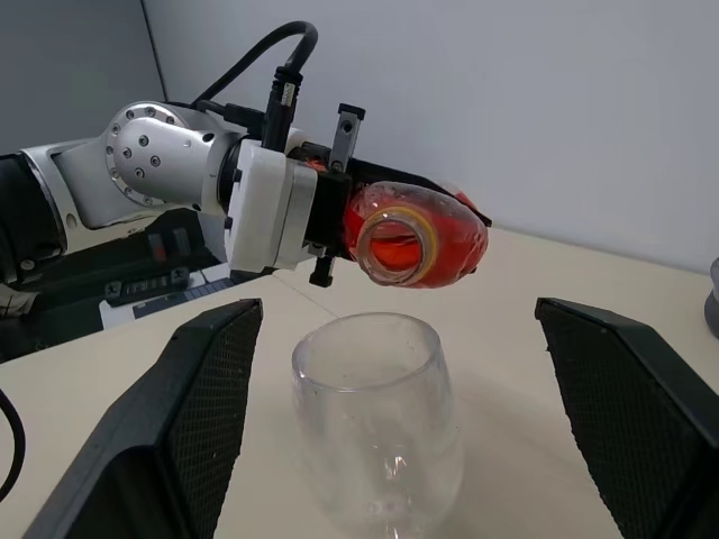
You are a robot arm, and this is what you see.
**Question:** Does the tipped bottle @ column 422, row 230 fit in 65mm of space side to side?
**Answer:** Yes.

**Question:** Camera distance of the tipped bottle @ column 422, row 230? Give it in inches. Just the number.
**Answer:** 7.1

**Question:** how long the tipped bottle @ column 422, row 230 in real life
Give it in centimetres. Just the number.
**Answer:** 6.8

